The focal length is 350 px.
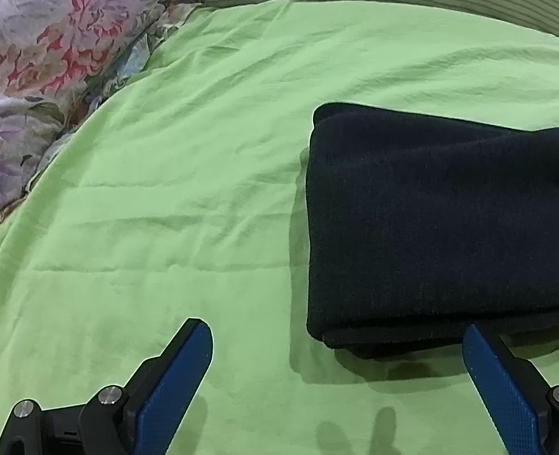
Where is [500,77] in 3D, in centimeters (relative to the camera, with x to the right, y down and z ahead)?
(22.7, -16.1, 28.6)

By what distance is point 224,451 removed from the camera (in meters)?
0.162

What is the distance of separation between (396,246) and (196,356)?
106 mm

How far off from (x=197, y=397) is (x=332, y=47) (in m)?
0.341

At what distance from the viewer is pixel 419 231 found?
0.162 metres

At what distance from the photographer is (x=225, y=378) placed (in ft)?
0.613

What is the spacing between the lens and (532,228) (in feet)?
0.499

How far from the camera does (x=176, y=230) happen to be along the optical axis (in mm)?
248

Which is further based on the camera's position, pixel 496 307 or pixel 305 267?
pixel 305 267

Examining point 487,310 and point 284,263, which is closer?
point 487,310

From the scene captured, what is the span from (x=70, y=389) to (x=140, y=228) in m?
0.132

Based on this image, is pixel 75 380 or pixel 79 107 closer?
pixel 75 380

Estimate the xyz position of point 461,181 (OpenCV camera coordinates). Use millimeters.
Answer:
(99, -26, 170)

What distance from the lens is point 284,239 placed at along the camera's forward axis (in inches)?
9.20

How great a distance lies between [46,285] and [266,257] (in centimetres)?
18.7

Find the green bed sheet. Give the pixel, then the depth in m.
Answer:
(164, 198), 0.266 m

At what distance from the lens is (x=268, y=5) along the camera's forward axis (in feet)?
1.301

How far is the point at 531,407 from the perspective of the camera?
5.7cm
